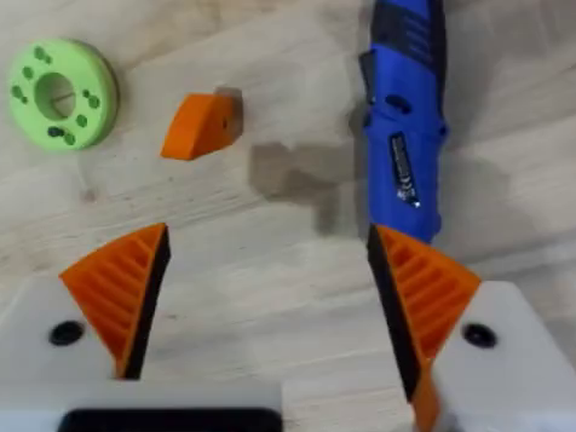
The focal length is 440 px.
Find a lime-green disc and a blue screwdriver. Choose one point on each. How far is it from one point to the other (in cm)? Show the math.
Lime-green disc: at (62, 94), depth: about 37.4 cm
Blue screwdriver: at (403, 115), depth: about 28.5 cm
Offset in the image plane: about 26.3 cm
Depth offset = 37.4 - 28.5 = 8.9 cm
Distance = sqrt(offset in the image plane^2 + depth offset^2) = sqrt(26.3^2 + 8.9^2) = 27.8 cm
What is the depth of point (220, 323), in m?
0.40
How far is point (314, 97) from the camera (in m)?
0.33
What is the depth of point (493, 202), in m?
0.33
